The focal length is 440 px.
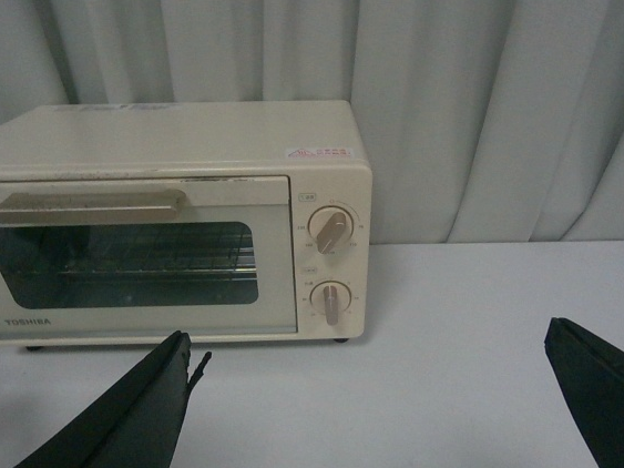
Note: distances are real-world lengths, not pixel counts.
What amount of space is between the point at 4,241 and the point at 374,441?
0.356 m

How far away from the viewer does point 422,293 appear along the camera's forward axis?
1.733ft

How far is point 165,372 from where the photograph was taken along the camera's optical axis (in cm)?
8.6

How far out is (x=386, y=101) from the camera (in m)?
0.502

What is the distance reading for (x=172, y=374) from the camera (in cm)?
8.9

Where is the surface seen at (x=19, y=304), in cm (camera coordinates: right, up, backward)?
(-26.8, -6.4, -40.2)

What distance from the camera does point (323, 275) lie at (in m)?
0.384

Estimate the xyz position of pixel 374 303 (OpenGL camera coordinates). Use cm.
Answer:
(7.2, -8.0, -51.2)

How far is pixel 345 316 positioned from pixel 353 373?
58 mm

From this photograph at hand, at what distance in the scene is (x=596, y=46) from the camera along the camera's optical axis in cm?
46.8

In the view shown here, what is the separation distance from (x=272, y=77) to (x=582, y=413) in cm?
46.3

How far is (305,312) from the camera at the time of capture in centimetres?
40.7

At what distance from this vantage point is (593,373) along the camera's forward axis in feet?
0.278

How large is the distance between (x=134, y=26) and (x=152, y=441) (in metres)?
0.491

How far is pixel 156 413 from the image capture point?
0.082 meters

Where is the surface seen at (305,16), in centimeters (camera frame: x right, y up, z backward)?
(-0.7, 22.7, -45.7)

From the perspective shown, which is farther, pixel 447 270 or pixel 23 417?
pixel 447 270

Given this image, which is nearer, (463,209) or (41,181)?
(41,181)

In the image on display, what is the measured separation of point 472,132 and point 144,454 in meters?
0.532

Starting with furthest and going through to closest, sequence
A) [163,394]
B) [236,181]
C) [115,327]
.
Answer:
1. [115,327]
2. [236,181]
3. [163,394]

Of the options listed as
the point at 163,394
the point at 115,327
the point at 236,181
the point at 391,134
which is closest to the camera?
the point at 163,394

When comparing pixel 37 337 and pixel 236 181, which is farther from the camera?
pixel 37 337

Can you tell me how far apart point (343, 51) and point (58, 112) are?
0.316 meters
